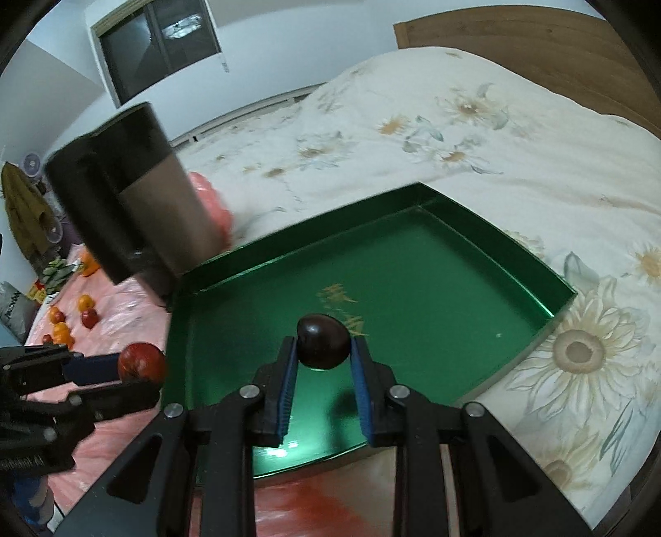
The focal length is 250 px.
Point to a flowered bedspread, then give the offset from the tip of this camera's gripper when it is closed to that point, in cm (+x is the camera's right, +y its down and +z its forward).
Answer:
(455, 136), offset (25.0, -30.4, 25.5)

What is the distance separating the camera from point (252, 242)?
258 millimetres

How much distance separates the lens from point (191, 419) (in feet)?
0.217

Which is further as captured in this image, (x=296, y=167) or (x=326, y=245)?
(x=296, y=167)

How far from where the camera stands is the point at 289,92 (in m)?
1.526

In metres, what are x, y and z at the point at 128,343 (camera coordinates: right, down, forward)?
(-0.233, 0.079, 0.230)

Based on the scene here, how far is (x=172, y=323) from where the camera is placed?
19.7 centimetres

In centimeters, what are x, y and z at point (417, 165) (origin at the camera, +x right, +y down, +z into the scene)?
(14.3, -17.1, 34.3)

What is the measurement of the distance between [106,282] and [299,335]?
464 millimetres

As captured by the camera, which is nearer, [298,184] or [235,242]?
[235,242]

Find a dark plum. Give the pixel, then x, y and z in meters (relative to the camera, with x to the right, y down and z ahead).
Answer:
(323, 340), at (0.000, 0.028, 0.111)

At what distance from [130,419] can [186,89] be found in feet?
6.764

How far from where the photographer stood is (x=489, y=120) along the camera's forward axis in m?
0.360

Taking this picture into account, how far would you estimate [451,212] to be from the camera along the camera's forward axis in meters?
0.235

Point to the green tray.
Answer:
(434,281)

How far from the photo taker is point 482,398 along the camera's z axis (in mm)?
122

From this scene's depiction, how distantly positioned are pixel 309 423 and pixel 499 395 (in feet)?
0.402

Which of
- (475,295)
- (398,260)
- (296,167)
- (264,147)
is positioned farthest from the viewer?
(264,147)

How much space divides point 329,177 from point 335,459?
14.58 inches

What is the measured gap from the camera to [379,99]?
1.768 ft
